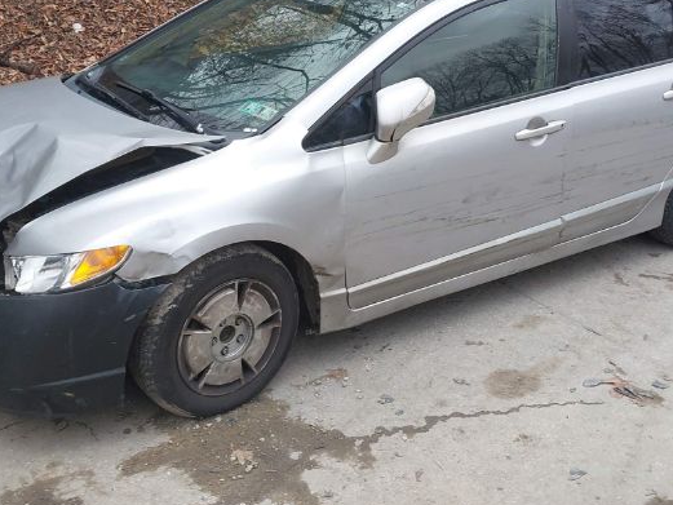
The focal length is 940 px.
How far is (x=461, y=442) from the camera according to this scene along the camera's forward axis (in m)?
3.65

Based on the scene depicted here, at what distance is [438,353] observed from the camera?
4266 millimetres

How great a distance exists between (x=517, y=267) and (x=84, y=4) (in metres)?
5.41

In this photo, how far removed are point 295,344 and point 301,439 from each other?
2.41 ft

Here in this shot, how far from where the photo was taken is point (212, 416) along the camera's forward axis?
146 inches

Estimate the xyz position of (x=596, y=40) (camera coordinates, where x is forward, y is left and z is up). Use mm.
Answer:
(4568, -1265, 1032)

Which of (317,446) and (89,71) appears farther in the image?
(89,71)

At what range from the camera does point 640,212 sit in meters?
4.95

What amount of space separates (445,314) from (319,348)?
2.31 feet

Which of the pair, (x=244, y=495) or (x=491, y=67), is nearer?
(x=244, y=495)

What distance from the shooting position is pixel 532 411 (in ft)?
12.7

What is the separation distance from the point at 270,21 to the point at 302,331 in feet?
4.65

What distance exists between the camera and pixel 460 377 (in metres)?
4.08

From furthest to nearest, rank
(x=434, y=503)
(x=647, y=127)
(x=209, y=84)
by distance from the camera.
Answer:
(x=647, y=127) → (x=209, y=84) → (x=434, y=503)

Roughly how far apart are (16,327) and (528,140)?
235 cm

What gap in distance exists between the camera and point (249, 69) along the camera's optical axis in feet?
13.1

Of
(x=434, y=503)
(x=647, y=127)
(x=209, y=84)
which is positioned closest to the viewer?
(x=434, y=503)

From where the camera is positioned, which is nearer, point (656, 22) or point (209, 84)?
point (209, 84)

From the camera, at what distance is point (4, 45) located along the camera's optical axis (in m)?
7.61

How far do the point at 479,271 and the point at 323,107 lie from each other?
117 centimetres

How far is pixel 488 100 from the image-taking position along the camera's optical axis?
4156 millimetres

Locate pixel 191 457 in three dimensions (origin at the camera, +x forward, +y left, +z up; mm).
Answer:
(3495, 535, -758)

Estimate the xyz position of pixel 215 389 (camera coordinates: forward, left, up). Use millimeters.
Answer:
(3667, 472, -531)
